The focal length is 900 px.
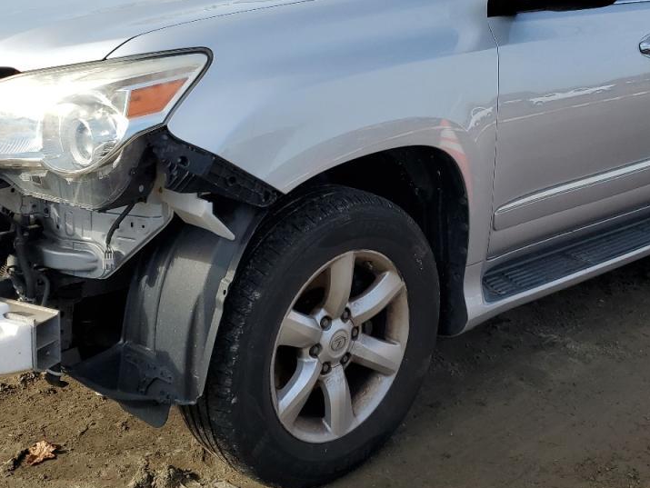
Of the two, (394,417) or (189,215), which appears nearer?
(189,215)

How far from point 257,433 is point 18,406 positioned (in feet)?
3.46

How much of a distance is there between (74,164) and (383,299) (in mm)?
992

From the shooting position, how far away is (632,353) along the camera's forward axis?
370 centimetres

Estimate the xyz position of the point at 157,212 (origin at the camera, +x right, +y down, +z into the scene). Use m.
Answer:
(-0.40, -0.08, 2.16)

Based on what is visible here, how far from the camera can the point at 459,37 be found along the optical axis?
8.70 feet

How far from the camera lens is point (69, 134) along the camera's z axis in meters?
2.03

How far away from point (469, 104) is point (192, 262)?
99cm

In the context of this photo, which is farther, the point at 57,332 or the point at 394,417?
the point at 394,417

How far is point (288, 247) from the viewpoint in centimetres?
229

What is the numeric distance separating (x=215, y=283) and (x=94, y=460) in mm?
907

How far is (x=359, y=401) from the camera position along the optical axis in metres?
2.71

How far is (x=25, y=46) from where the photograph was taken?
2.15 meters

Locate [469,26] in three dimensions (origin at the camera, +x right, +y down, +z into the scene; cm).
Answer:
(44, -66, 268)

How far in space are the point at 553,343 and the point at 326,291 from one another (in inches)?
62.3

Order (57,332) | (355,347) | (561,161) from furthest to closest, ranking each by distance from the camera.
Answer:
(561,161) → (355,347) → (57,332)

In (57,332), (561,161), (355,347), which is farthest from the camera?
(561,161)

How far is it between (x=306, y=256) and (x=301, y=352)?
325mm

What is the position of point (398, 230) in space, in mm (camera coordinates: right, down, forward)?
(209, -39, 2560)

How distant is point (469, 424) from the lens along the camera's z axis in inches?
121

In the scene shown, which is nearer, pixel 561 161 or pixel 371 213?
pixel 371 213

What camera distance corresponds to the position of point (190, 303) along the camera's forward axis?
7.17 ft

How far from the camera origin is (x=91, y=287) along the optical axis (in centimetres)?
233
